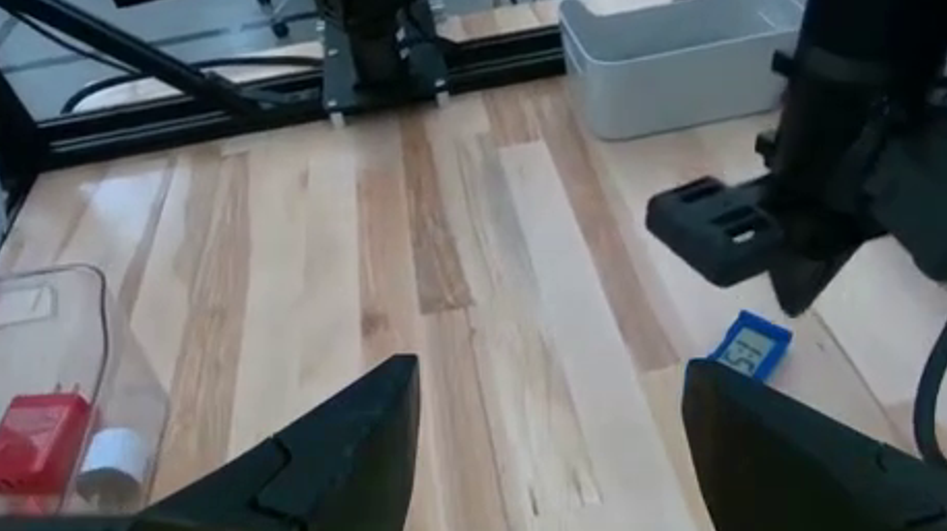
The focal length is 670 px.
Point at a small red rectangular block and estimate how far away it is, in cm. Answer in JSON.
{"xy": [27, 459], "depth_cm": 39.2}
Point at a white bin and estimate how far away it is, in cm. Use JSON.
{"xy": [666, 60], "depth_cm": 55.0}
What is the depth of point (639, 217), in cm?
52.8
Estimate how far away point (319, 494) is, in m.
0.063
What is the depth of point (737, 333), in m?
0.427
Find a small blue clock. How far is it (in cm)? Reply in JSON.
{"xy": [753, 346], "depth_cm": 41.9}
